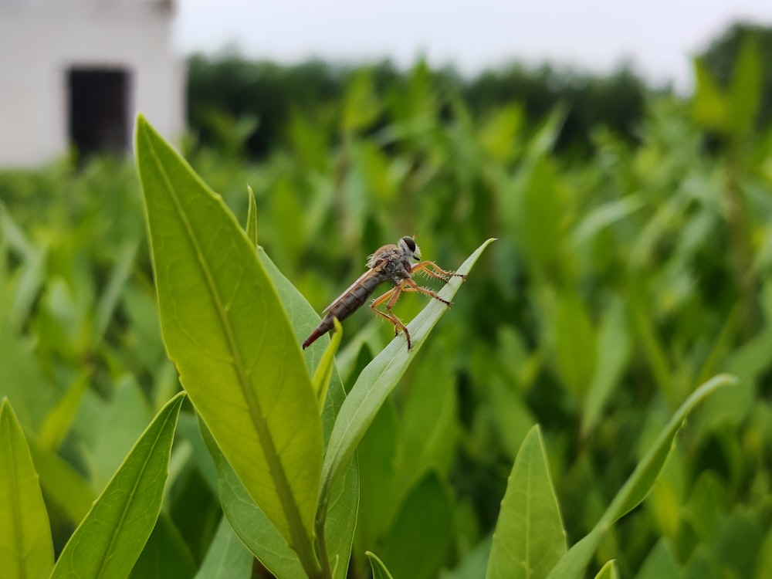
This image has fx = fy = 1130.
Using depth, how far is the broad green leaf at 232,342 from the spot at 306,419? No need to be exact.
Around 16 millimeters
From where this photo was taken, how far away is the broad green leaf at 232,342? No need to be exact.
Around 164 millimeters
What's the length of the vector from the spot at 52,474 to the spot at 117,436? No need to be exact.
Around 17 millimeters
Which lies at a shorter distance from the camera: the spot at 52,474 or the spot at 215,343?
The spot at 215,343
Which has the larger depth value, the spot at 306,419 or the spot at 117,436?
The spot at 117,436
